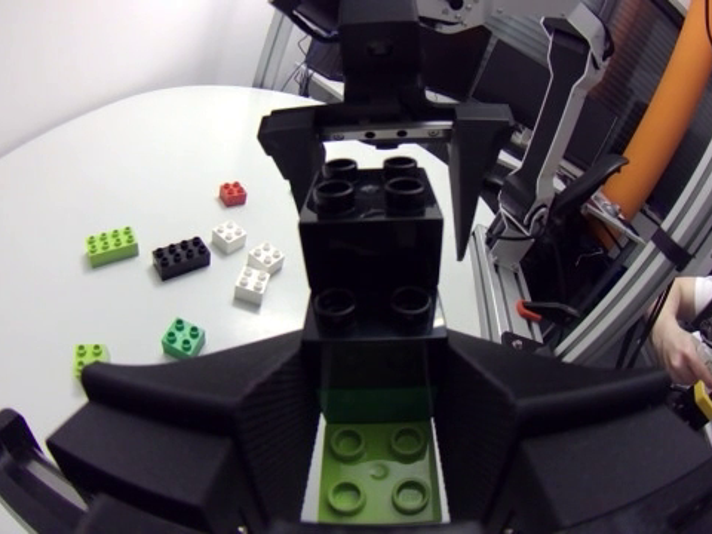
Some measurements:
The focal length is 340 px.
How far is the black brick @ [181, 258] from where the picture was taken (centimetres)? 33.2cm.
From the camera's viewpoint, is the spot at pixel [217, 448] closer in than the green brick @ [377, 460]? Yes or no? Yes.
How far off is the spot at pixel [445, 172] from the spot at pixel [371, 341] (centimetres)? 87.2cm.
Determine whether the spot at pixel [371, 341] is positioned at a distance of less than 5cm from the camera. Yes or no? No.
